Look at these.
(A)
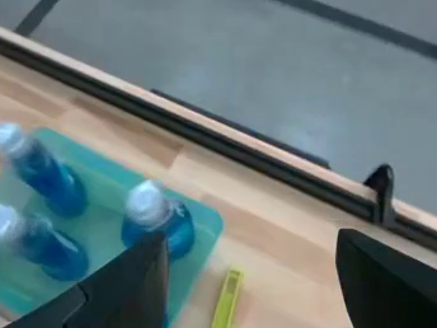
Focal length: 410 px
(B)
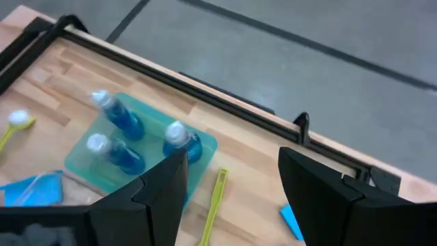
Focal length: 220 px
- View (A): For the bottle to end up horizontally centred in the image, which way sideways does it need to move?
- right
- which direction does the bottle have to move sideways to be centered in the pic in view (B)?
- right
